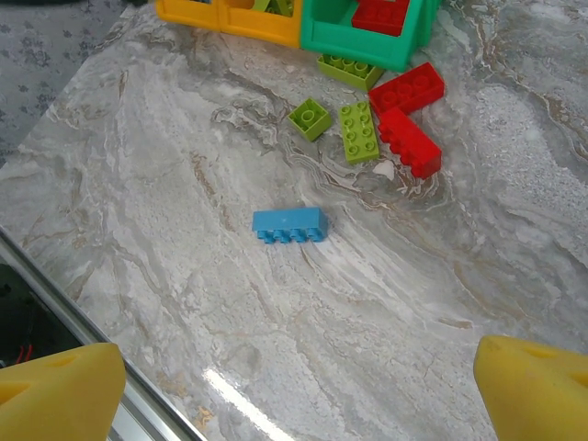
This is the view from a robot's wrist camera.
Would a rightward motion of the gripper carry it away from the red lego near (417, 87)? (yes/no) no
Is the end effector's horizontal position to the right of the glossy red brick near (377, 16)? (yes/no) no
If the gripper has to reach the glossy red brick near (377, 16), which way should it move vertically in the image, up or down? up
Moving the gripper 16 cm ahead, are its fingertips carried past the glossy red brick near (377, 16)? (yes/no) no
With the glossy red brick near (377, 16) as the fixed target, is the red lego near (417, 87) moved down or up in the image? up
